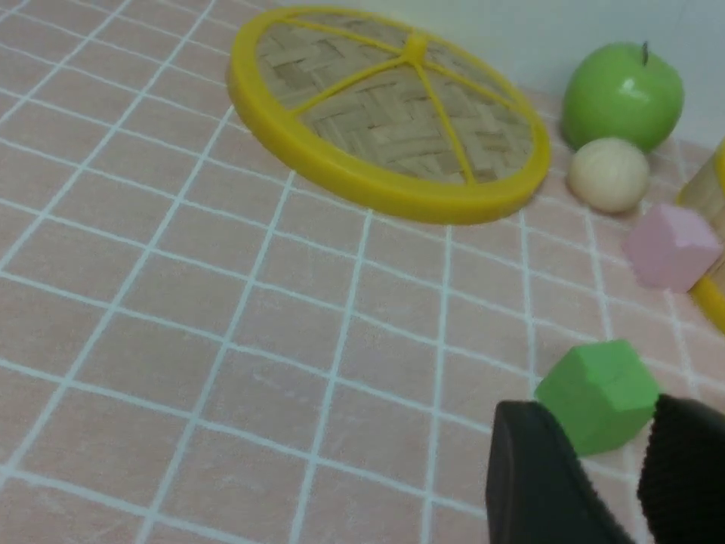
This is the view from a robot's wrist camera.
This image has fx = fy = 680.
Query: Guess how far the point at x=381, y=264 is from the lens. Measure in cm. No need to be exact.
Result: About 34 cm
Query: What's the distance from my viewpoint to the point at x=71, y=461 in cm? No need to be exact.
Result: About 21 cm
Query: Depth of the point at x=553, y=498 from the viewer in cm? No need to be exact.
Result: About 9 cm
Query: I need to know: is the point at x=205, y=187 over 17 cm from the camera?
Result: Yes
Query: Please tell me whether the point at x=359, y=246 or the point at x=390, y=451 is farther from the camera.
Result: The point at x=359, y=246
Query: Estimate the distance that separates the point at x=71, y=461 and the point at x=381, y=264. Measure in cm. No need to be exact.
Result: About 17 cm
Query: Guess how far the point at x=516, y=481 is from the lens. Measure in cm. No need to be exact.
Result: About 9 cm
